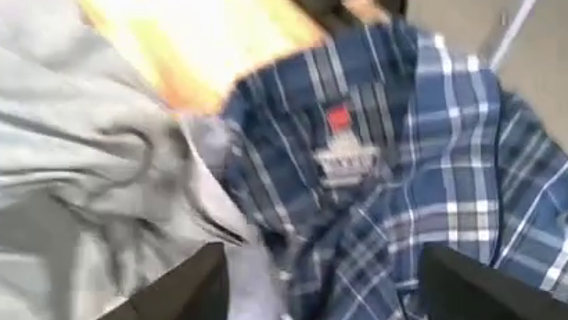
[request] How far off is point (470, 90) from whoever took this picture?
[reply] 27.5 centimetres.
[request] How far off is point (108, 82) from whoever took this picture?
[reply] 37.3 centimetres.
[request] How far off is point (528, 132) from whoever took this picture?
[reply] 27.7 centimetres.
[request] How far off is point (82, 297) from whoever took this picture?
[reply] 30.4 centimetres.
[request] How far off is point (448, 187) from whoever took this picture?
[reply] 27.9 centimetres.
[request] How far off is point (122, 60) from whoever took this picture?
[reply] 38.0 centimetres.
